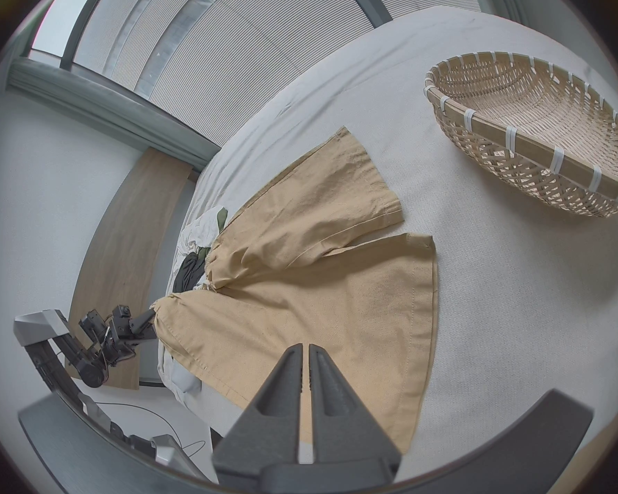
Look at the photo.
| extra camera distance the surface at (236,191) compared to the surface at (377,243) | 36.2 centimeters |
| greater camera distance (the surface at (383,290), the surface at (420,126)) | the surface at (420,126) |
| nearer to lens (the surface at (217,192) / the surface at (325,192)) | the surface at (325,192) |
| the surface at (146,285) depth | 72.3 centimeters |
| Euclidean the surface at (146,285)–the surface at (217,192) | 64.0 centimeters |
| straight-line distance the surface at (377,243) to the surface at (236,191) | 50.6 centimeters |
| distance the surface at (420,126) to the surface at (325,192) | 17.9 centimeters |
